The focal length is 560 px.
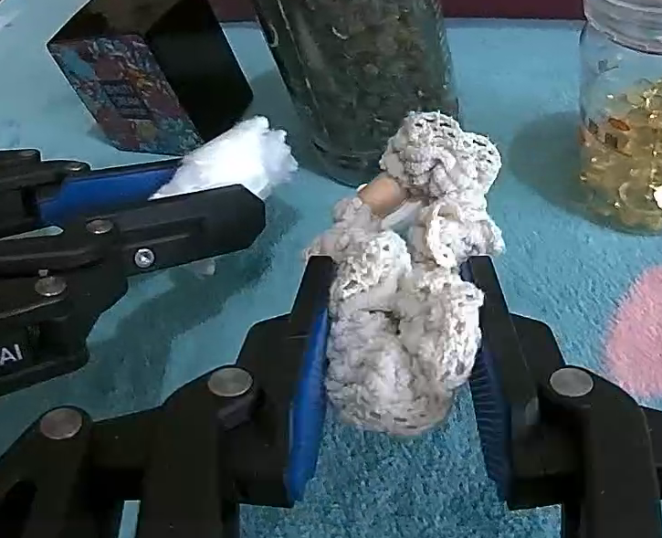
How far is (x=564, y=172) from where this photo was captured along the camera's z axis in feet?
0.565

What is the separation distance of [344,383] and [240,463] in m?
0.030

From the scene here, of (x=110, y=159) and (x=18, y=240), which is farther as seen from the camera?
(x=110, y=159)

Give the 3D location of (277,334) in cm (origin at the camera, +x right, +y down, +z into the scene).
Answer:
(-0.9, 1.2, 9.7)

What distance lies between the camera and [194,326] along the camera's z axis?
0.598ft

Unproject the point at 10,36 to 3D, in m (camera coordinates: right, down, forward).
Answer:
(-0.321, -0.202, 0.453)

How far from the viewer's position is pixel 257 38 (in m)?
0.286

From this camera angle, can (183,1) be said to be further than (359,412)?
Yes

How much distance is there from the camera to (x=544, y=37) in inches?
8.43

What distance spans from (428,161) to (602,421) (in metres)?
0.073

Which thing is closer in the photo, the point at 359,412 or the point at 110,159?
the point at 359,412

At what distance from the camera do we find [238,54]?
0.922ft

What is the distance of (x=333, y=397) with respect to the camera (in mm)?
103

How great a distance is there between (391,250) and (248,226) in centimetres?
6.4

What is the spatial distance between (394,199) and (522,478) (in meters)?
0.076

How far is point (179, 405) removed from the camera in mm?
81

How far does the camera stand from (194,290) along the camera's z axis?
0.630ft
